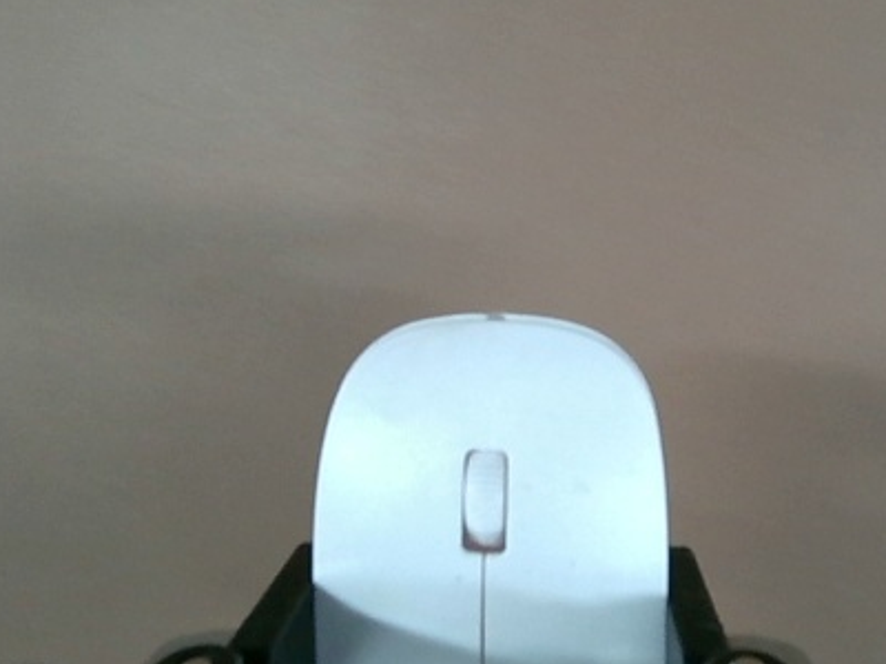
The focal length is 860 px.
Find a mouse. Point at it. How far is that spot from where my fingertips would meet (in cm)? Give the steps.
Where the fingertips would meet: pixel (493, 617), depth ≈ 16.4 cm
Mouse: pixel (492, 494), depth ≈ 12.9 cm
Ahead = object depth - fingertip depth = 12.9 - 16.4 = -3.5 cm
Right of the fingertips ≈ 0.2 cm
Down from the fingertips ≈ -3.2 cm
Total distance = sqrt(ahead^2 + right^2 + down^2) = sqrt((-3.5)^2 + 0.2^2 + (-3.2)^2) = 4.7 cm
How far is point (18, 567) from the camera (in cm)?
30.0
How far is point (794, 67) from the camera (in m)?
0.243
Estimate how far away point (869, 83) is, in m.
0.240
